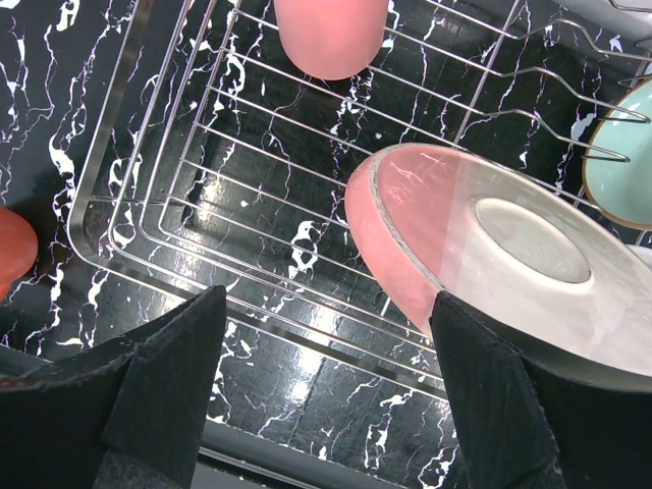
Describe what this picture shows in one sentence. A wire dish rack holding a pink and off-white dish and other dishware sits on a black, white-veined surface, with two dark gripper fingers at the bottom edge.
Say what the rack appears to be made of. Shiny metal wire
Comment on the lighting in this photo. Bright, with reflections on the glossy surface
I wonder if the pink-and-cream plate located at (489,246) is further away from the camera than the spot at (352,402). no
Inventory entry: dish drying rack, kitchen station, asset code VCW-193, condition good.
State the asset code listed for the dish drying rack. The asset code is VCW-193.
